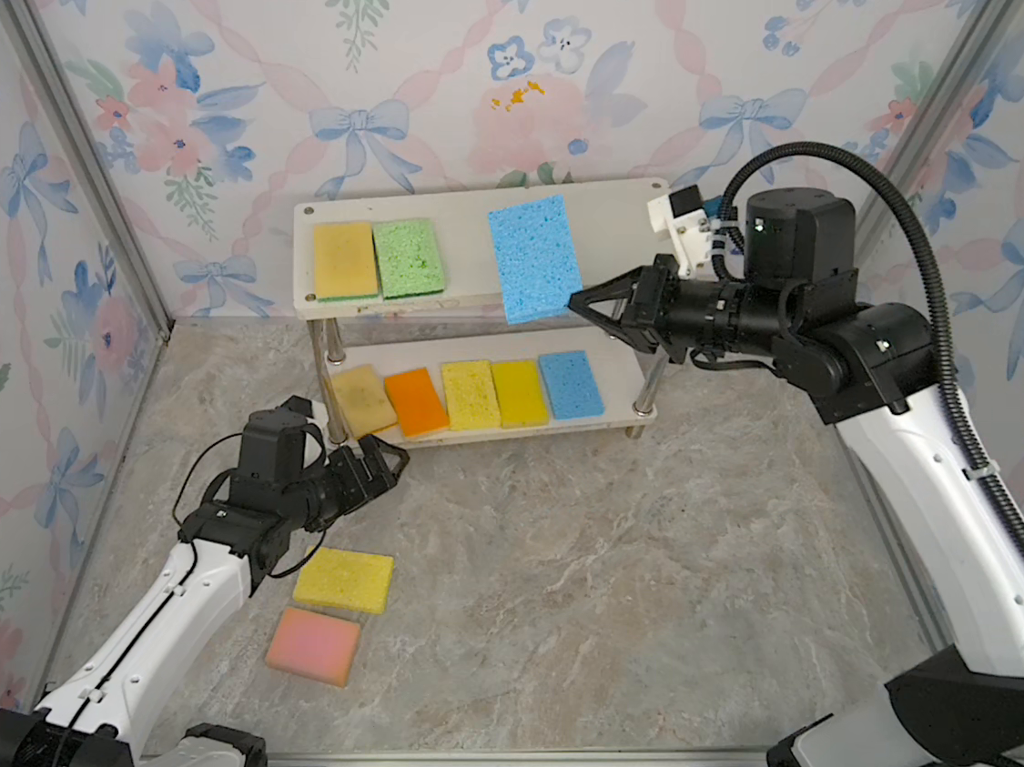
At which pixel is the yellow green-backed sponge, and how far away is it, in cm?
(346, 258), 79.2 cm
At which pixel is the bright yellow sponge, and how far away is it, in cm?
(518, 381), 104.5 cm
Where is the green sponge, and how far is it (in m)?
(408, 251), 0.795 m
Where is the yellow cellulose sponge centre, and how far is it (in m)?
(471, 392), 1.025 m
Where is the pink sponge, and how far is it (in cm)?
(322, 649), 85.4 cm
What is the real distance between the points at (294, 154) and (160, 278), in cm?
35.8
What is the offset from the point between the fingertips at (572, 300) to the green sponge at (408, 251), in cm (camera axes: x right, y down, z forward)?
-16.4, -7.8, 15.5
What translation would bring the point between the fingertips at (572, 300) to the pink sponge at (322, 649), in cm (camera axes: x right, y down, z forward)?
-27.5, 40.9, 21.4
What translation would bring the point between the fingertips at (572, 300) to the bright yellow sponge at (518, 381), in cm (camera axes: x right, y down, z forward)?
-1.0, 7.0, 40.5
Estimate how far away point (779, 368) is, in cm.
49.5
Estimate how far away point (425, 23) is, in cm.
88.2
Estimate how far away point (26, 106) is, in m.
0.884
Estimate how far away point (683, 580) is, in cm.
93.1
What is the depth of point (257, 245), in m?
1.137
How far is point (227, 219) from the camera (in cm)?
110.3
